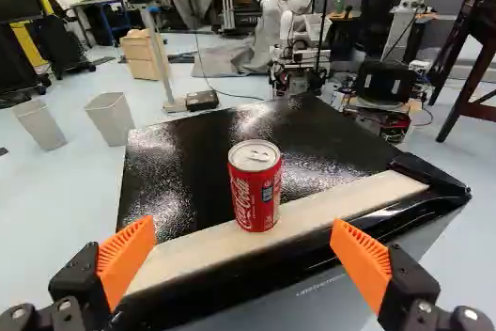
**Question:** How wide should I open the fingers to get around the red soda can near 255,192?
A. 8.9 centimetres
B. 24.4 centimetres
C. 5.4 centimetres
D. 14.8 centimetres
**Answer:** C

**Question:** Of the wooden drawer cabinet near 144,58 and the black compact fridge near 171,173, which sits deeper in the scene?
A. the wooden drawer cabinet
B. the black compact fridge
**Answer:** A

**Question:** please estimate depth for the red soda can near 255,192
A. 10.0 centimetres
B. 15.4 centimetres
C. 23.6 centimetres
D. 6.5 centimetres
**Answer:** C

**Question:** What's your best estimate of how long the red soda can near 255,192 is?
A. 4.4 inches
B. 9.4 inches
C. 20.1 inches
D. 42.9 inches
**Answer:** A

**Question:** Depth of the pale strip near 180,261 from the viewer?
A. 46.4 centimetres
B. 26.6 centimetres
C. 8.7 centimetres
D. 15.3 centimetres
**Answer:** B

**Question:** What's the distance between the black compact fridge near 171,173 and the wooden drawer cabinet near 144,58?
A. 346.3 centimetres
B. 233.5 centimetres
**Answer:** A

